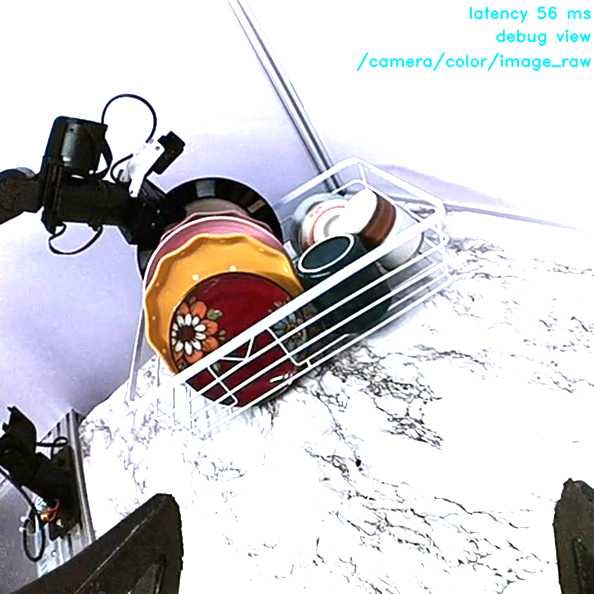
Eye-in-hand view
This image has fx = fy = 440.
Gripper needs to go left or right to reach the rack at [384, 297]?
right
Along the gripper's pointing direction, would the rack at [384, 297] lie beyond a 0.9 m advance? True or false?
false
